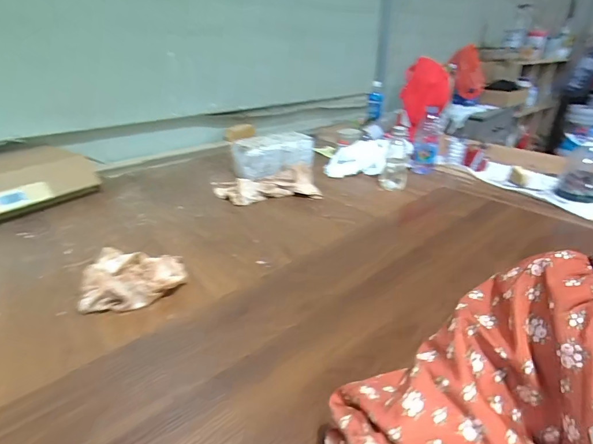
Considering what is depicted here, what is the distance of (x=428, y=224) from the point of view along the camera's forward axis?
0.71m

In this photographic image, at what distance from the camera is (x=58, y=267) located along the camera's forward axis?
2.020 ft

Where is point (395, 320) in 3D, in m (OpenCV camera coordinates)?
(0.138, 0.137, 0.462)

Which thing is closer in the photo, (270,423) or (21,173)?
(270,423)

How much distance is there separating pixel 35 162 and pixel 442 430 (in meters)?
1.04

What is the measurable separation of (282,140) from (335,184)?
0.679 ft

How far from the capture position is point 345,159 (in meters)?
1.06

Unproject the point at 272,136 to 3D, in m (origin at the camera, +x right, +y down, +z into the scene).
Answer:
(-0.068, -0.250, 0.973)

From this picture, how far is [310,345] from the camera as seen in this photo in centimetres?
42.3

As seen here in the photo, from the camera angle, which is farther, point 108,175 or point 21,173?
point 108,175

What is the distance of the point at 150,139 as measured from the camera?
4.008 feet

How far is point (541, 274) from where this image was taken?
0.23m

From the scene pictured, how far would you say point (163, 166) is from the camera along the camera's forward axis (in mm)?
1104

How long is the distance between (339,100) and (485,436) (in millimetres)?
1711

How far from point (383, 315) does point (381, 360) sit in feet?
0.27

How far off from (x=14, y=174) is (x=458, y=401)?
1012 millimetres

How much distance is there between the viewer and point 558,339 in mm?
201

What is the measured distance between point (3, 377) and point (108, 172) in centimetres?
77.4

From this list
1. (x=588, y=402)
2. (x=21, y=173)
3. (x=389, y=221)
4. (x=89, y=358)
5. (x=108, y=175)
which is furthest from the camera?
(x=108, y=175)

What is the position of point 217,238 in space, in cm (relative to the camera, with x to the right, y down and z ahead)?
(-16.2, 3.4, 69.8)

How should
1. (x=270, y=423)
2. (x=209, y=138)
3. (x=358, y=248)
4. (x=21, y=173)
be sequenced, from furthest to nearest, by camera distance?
1. (x=209, y=138)
2. (x=21, y=173)
3. (x=358, y=248)
4. (x=270, y=423)

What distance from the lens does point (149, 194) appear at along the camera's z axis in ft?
2.98

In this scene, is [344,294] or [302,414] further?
[344,294]
